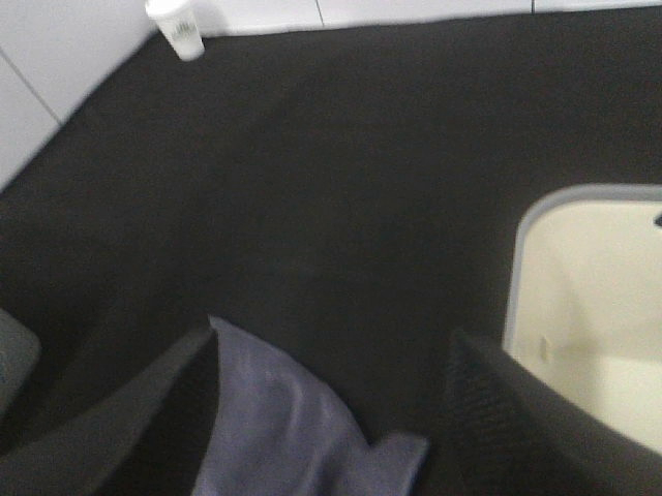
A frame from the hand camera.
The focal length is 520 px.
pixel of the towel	(280, 423)
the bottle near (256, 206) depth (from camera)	not in this picture
